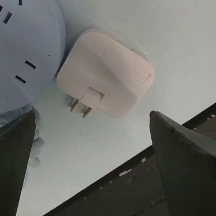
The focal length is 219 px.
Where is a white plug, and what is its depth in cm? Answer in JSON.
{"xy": [106, 80], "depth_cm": 16.5}
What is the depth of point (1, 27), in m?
0.132
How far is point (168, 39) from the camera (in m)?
0.167
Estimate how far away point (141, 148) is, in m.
0.214
